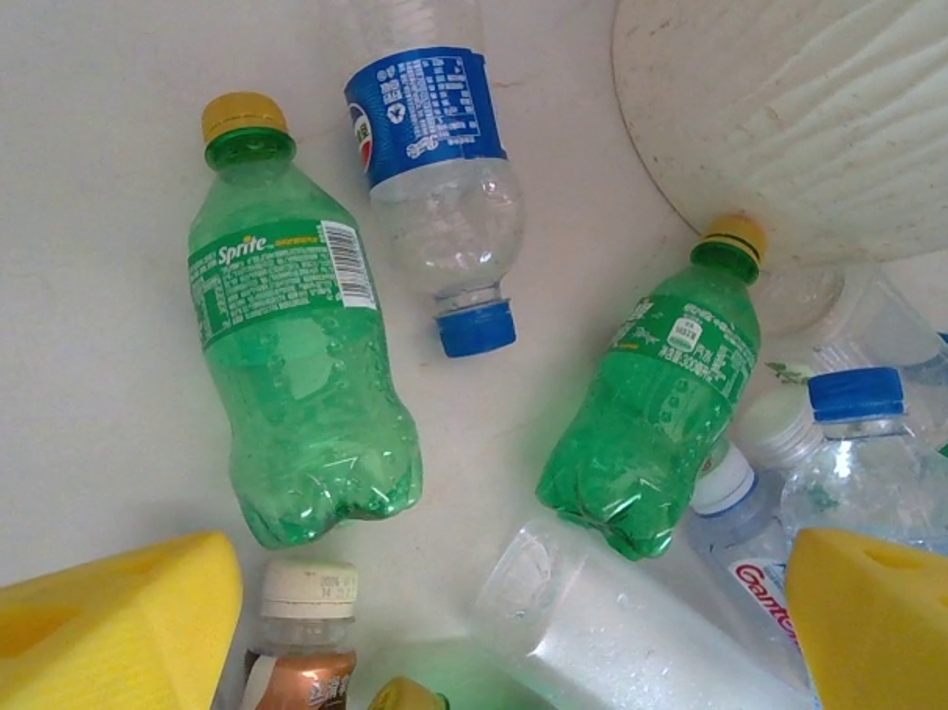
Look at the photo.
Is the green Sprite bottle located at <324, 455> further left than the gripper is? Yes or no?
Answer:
Yes.
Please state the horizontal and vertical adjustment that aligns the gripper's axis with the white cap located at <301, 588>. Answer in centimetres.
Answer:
Left 6.9 cm and down 9.3 cm.
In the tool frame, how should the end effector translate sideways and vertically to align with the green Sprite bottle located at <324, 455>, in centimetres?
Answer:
Left 5.5 cm and down 4.1 cm.
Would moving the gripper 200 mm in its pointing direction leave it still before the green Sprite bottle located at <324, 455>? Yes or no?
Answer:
No.
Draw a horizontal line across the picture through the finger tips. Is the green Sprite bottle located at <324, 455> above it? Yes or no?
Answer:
Yes.
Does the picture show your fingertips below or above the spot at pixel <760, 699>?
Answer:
Above.
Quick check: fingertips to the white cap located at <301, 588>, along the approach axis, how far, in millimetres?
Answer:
77 mm.
